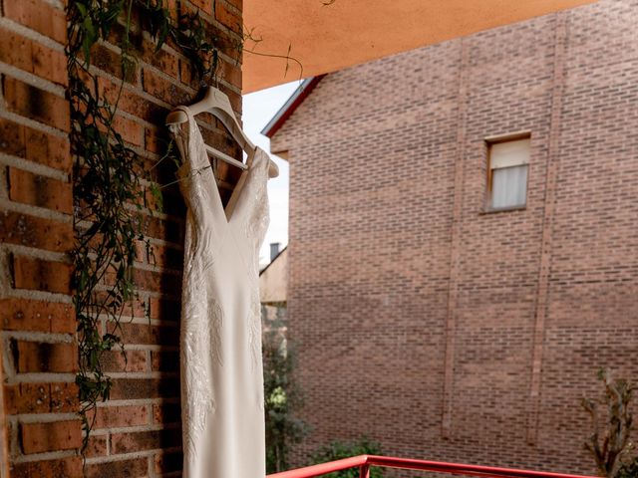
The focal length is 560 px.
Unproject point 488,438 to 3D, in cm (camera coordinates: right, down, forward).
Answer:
(214, 252, 704)

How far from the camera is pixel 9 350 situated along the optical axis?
79cm

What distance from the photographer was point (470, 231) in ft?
24.2

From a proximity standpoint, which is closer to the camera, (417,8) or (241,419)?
(241,419)

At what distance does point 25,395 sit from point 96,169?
0.50 metres

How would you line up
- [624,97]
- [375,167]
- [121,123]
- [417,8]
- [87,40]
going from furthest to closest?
1. [375,167]
2. [624,97]
3. [417,8]
4. [121,123]
5. [87,40]

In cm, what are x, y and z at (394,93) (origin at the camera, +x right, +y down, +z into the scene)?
(110, -214, 818)

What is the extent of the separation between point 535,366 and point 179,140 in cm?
648

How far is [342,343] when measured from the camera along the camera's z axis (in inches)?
325

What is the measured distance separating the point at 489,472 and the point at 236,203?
1.95 metres

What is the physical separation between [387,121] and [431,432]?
4397mm

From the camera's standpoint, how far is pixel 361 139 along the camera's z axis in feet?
27.5

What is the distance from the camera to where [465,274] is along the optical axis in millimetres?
7359

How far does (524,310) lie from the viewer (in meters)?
6.96

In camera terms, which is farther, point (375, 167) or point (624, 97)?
point (375, 167)

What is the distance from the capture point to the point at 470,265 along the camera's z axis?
735 cm

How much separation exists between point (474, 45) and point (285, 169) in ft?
11.4

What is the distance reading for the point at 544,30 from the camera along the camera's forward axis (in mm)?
7148

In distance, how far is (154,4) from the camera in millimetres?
1312

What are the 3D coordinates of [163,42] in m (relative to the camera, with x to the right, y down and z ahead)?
(-0.36, -0.45, 1.28)

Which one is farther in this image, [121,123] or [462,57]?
[462,57]

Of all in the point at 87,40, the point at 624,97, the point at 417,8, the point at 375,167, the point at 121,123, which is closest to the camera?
the point at 87,40

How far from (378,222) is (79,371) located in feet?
23.4
